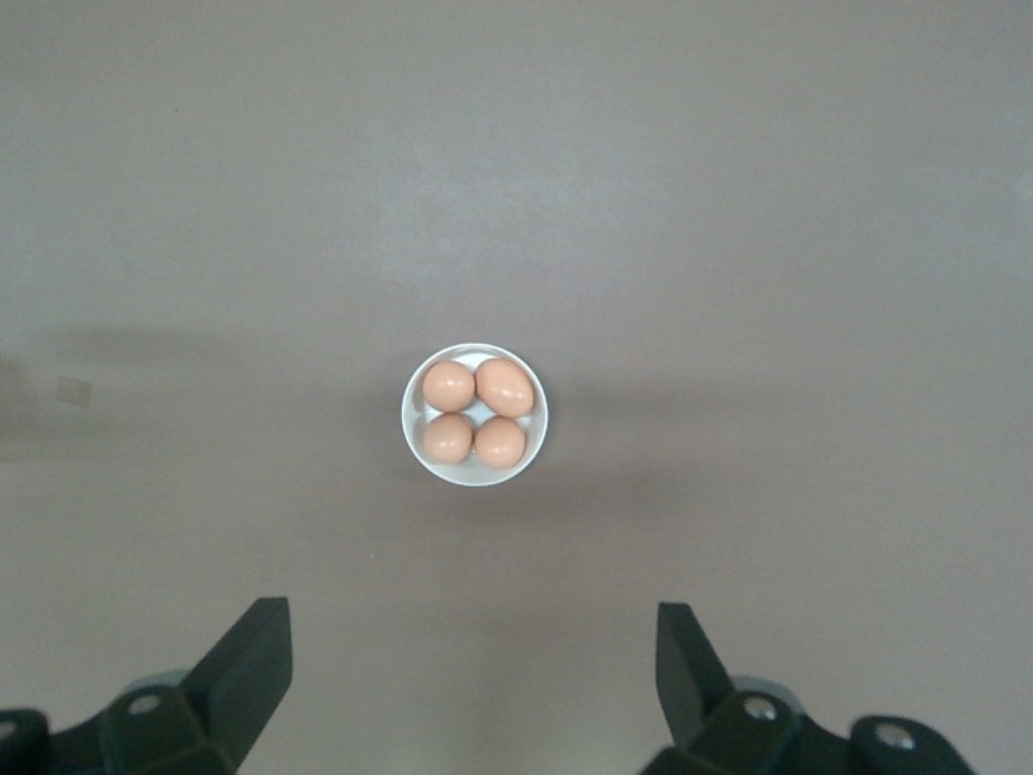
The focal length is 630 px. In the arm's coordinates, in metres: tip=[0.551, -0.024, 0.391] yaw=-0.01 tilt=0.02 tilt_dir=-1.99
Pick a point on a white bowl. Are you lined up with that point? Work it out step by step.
White bowl: pixel (472, 472)
Where the gripper would land: (506, 405)
Error right in the image ~ -0.029 m
Error up in the image ~ -0.055 m
Image right, in the arm's axes = (cos(yaw), sin(yaw)) = (cos(-0.01), sin(-0.01)) = (1.000, -0.010)
Image up, in the arm's axes = (-sin(yaw), cos(yaw)) = (0.010, 1.000)
Move = error right * image right + error up * image up = -0.029 * (1.000, -0.010) + (-0.055) * (0.010, 1.000) = (-0.030, -0.055) m
New position = tip + move = (0.551, -0.024) + (-0.030, -0.055) = (0.521, -0.079) m
Distance to move = sqrt((-0.030)**2 + (-0.055)**2) = 0.063 m
Lined up (within 0.02 m)? 0.063 >= 0.02, so no
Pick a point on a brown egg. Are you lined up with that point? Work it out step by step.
Brown egg: pixel (504, 386)
Where the gripper would land: (506, 405)
Error right in the image ~ -0.001 m
Error up in the image ~ 0.016 m
Image right, in the arm's axes = (cos(yaw), sin(yaw)) = (cos(-0.01), sin(-0.01)) = (1.000, -0.010)
Image up, in the arm's axes = (-sin(yaw), cos(yaw)) = (0.010, 1.000)
Move = error right * image right + error up * image up = -0.001 * (1.000, -0.010) + 0.016 * (0.010, 1.000) = (-0.001, 0.016) m
New position = tip + move = (0.551, -0.024) + (-0.001, 0.016) = (0.550, -0.008) m
Distance to move = sqrt((-0.001)**2 + 0.016**2) = 0.016 m
Lined up (within 0.02 m)? 0.016 < 0.02, so yes
